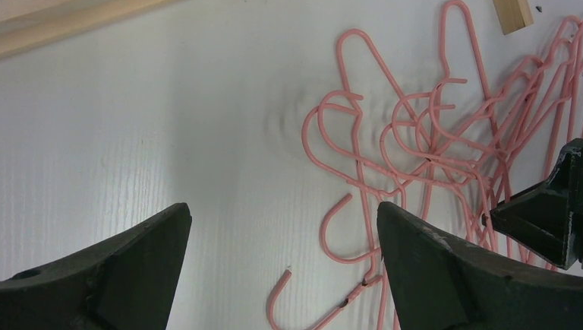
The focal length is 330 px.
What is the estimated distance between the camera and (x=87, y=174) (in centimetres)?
23.8

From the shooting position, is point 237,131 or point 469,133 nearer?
point 237,131

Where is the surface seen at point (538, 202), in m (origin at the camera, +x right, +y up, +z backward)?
(0.197, -0.030, -0.262)

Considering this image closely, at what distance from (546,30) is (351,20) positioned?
23.5cm

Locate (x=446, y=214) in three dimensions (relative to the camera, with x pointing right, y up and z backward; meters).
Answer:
(0.154, -0.049, -0.327)

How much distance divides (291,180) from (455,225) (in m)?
0.178

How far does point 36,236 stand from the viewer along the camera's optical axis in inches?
9.01

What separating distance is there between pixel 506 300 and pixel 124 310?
0.299 ft

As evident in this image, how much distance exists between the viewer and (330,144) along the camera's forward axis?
0.291 meters

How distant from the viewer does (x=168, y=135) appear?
254 mm

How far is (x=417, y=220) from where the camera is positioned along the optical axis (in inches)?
4.54

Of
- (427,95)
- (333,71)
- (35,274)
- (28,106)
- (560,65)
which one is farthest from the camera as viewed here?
(560,65)

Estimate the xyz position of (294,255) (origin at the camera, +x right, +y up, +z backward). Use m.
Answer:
(0.002, -0.078, -0.283)

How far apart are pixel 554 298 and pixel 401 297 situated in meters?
0.072

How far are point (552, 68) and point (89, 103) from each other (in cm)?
45.9

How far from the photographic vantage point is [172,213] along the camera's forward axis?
0.126m

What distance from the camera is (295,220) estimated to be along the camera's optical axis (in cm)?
28.3

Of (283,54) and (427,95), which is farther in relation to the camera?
(427,95)

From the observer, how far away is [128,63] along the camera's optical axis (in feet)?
0.804

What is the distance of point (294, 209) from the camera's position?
0.928 ft

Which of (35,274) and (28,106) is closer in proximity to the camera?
(35,274)

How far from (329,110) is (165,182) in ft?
0.492

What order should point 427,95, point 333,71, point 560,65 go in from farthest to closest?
1. point 560,65
2. point 427,95
3. point 333,71
